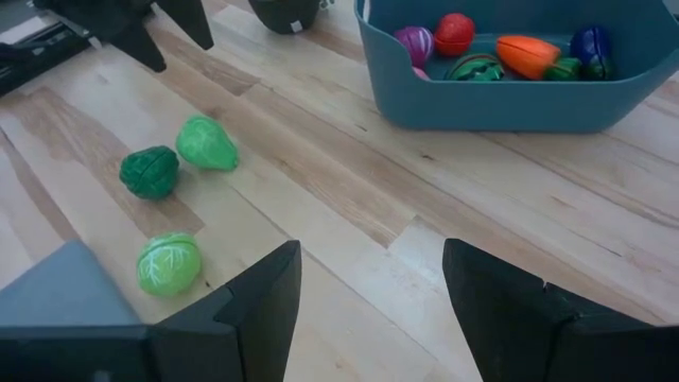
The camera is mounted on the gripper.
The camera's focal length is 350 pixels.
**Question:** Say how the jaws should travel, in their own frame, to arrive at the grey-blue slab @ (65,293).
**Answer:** The fingertips will meet the grey-blue slab @ (65,293) after a gripper-frame move of 24.2 cm to the left, 12.4 cm down and 14.2 cm forward.

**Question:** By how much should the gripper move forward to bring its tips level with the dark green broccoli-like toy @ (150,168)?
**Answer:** Approximately 21.2 cm.

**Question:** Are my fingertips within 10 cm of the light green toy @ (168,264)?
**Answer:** No

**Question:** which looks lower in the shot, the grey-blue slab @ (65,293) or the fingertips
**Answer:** In the shot, the grey-blue slab @ (65,293) appears lower than the fingertips.

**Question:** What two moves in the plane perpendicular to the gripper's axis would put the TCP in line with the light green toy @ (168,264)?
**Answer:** It's 14.3 cm to the left and 8.8 cm down.

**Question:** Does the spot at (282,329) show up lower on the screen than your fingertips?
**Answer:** Yes.

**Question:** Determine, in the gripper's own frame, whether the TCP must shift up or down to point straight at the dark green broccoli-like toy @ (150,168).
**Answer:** It's down.

